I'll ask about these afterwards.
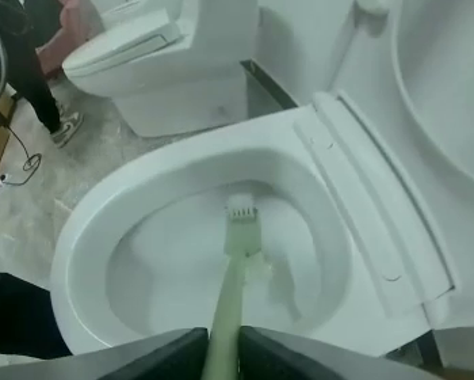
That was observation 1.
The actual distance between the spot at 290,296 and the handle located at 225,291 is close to 11.4 inches.
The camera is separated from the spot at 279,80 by 37.5 inches.
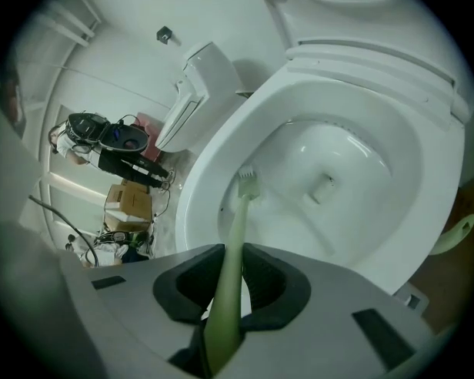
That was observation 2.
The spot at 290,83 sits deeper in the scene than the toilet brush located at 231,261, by 2.6 inches.
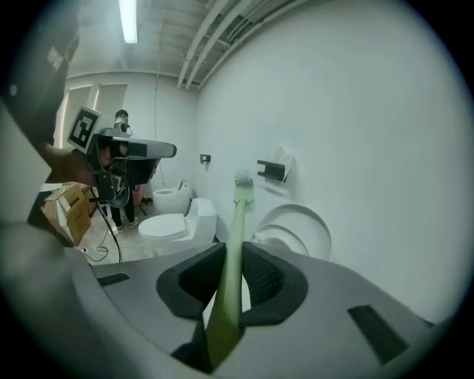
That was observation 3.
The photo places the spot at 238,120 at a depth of 39.6 inches.
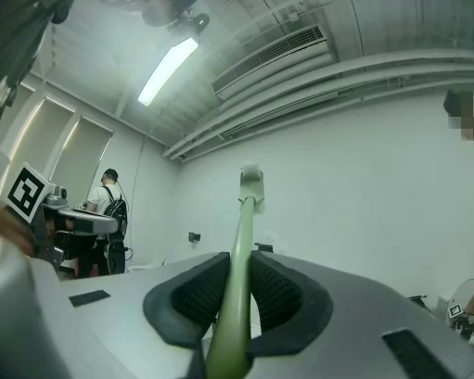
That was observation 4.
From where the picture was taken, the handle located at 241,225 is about 5.4 inches away.
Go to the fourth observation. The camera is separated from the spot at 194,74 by 54.7 inches.
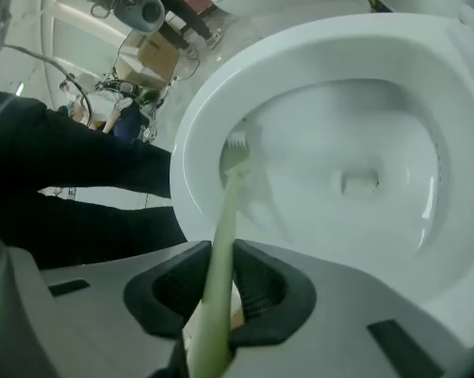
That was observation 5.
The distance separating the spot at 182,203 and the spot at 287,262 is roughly 6.6 inches.
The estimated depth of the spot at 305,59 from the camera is 5.2 inches.
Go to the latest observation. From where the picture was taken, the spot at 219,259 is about 4.1 inches away.
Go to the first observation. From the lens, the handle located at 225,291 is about 4.9 inches away.
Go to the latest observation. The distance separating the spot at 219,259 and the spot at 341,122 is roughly 11.8 inches.
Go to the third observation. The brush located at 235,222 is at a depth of 5.3 inches.
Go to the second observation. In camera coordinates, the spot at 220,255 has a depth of 3.8 inches.
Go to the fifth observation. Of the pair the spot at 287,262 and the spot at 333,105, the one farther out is the spot at 333,105.
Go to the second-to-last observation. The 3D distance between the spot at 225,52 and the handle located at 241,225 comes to 70.8 inches.
